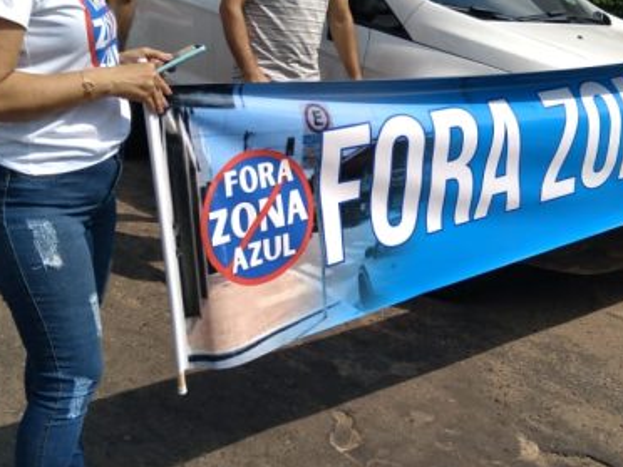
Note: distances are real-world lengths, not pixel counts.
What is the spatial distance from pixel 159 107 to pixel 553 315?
2.76m

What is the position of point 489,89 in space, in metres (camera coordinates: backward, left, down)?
(-3.18, -0.61, -0.49)

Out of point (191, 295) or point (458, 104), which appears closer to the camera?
point (191, 295)

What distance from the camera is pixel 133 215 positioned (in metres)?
5.46

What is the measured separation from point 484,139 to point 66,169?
5.00 feet

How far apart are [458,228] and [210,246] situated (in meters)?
1.05

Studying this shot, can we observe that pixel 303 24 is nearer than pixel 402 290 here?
No

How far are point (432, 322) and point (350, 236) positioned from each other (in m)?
1.56

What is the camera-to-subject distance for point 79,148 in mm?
2184

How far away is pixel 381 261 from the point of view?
9.75 ft

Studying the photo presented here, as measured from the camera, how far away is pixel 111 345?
3.92 meters

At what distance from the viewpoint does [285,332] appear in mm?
2739

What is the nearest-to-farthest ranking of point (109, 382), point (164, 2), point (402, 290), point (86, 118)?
point (86, 118)
point (402, 290)
point (109, 382)
point (164, 2)

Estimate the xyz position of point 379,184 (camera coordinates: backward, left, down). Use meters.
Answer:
(-2.89, -0.21, -0.15)

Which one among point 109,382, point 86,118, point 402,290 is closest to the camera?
point 86,118

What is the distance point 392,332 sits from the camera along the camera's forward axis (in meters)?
4.17

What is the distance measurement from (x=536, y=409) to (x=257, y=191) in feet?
5.35

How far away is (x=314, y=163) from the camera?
2702 millimetres

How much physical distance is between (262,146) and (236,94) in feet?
0.51

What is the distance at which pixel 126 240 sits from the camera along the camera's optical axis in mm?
5093

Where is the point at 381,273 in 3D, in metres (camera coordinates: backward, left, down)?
(-2.98, -0.22, 0.13)

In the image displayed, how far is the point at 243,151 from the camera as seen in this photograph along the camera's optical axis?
8.30 feet

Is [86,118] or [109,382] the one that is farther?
[109,382]
